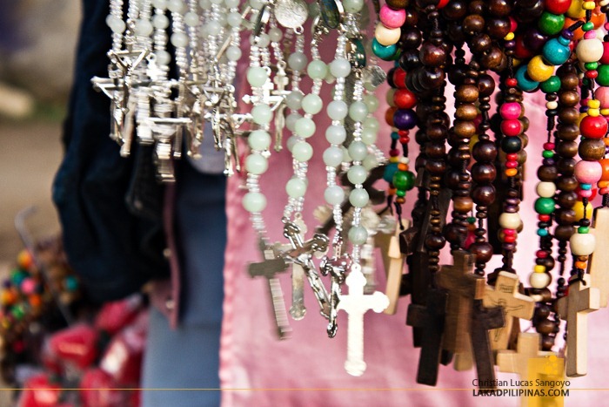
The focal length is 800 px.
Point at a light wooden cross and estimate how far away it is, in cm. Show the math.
Pixel: (357, 317)
Endpoints: (354, 375), (358, 265)
Size in pixels = √((358 − 354)² + (375 − 265)²) = 110 px
Real size ≈ 4.6 cm
Distance from the camera = focal length × real size ÷ size in pixels = 800 × 4.6 ÷ 110 = 33.5 cm
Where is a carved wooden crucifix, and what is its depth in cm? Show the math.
Pixel: (578, 323)
Endpoints: (574, 376), (584, 274)
Size in pixels = √((584 − 574)² + (376 − 274)²) = 102 px
Real size ≈ 4.1 cm
Distance from the camera = focal length × real size ÷ size in pixels = 800 × 4.1 ÷ 102 = 32.2 cm
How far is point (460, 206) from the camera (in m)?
0.314
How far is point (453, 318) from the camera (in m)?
0.322
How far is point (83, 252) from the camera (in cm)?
50.1
